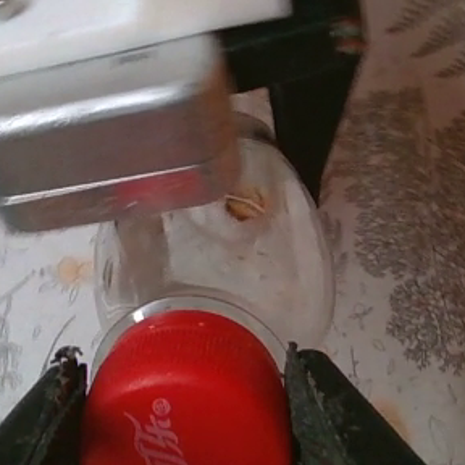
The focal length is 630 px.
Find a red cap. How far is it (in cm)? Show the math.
Position in the image: (186, 454)
Opposite edges: (83, 431), (289, 431)
Span in the image = 289 - 83 = 206 px
Actual span ≈ 2.9 cm
Distance from the camera = focal length × actual span / span in the image = 630 × 2.9 / 206 = 8.9 cm
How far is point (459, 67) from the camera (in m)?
0.35
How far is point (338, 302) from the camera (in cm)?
32.6
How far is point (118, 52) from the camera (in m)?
0.09
